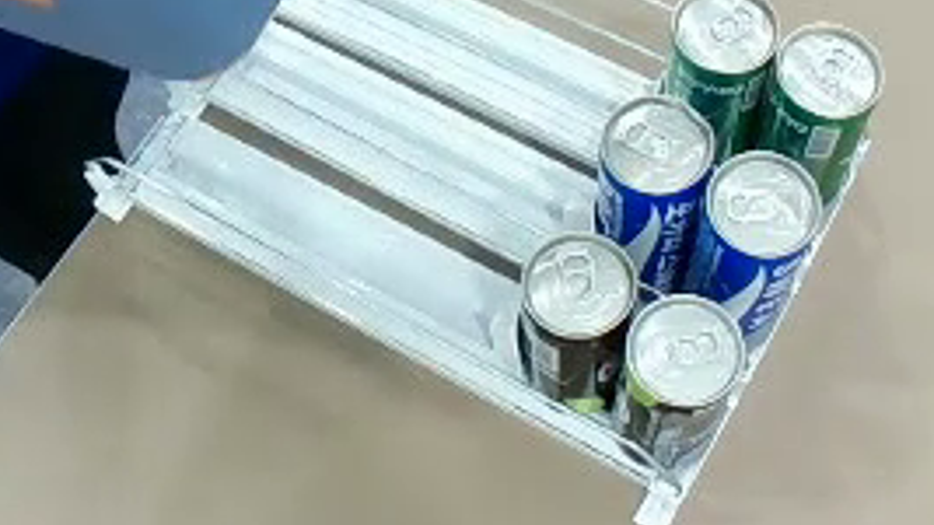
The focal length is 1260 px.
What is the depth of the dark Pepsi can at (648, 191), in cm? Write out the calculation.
Physical span: about 4.4 cm
Edges: (600, 180), (696, 202)
Apparent span = sqrt((696 - 600)^2 + (202 - 180)^2) = 98 px
Distance = focal length * physical span / apparent span = 1260 * 4.4 / 98 = 56.6 cm
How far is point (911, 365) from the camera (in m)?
0.633
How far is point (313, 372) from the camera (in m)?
0.689
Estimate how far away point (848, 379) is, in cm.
63.6
